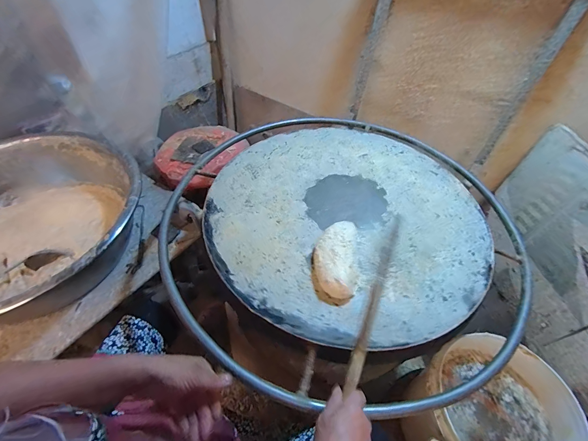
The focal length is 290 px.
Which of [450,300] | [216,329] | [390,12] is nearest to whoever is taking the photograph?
[450,300]

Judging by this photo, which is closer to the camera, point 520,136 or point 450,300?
point 450,300

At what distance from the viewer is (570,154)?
73.0cm

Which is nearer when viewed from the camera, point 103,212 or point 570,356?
point 570,356

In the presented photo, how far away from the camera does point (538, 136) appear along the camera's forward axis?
32.17 inches

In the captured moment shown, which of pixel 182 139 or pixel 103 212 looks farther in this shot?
pixel 182 139

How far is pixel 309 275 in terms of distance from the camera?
1.833 feet

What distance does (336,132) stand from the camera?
88.1cm

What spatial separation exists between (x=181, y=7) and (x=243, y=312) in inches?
43.68

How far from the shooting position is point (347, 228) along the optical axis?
1.944 feet

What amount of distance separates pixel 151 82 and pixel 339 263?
1044mm

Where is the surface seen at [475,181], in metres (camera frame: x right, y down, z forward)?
(0.505, -0.108, 0.813)

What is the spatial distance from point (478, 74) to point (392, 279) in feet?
2.166

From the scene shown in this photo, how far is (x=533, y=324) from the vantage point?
0.816 m

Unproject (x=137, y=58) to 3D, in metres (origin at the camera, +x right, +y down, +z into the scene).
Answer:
(-0.566, -0.585, 1.059)

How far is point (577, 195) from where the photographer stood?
0.718m

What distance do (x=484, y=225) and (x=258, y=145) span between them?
0.602 metres

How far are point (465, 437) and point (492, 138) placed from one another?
0.745m

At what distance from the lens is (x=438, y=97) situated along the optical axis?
0.906 meters

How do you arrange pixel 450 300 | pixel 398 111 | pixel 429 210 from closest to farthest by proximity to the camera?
pixel 450 300 → pixel 429 210 → pixel 398 111

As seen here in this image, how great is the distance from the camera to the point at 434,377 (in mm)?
635

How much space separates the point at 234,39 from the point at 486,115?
1.001 metres

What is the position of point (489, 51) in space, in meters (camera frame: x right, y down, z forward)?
(0.516, -0.446, 0.771)
